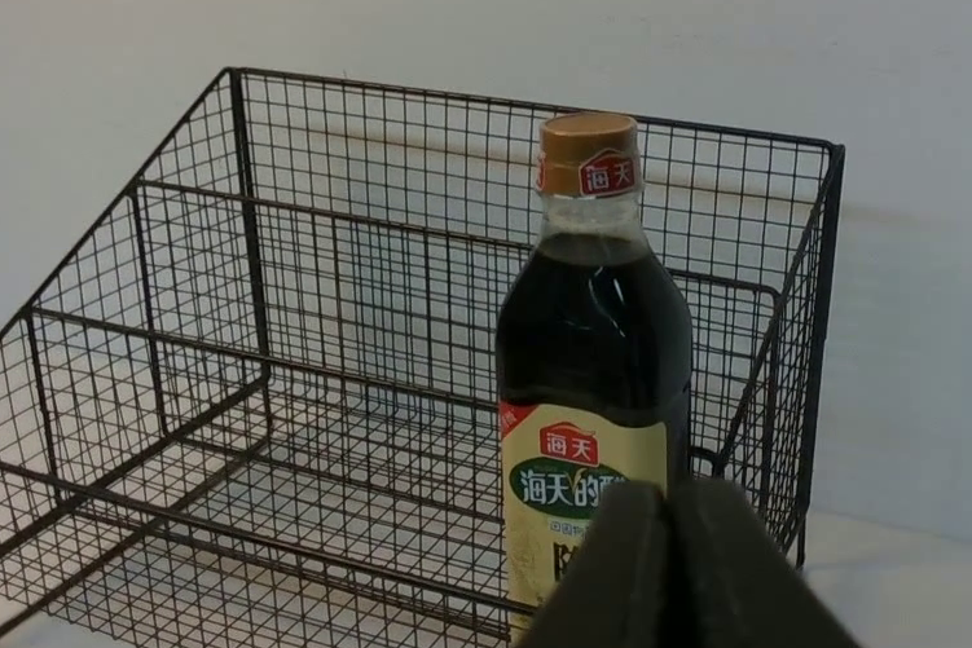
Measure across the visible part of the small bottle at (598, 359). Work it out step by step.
True size ≈ 6.8 cm
Edge pixels: (496, 359), (690, 359)
Size in the image = 690 - 496 = 194 px
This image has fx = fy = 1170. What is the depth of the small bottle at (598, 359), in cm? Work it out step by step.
Depth = focal length × true size / size in the image = 1170 × 6.8 / 194 = 41.0 cm
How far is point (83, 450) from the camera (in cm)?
75.9
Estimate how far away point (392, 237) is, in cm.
73.0
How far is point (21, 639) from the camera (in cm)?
59.5
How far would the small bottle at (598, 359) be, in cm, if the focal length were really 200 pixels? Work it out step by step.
Depth = focal length × true size / size in the image = 200 × 6.8 / 194 = 7.0 cm
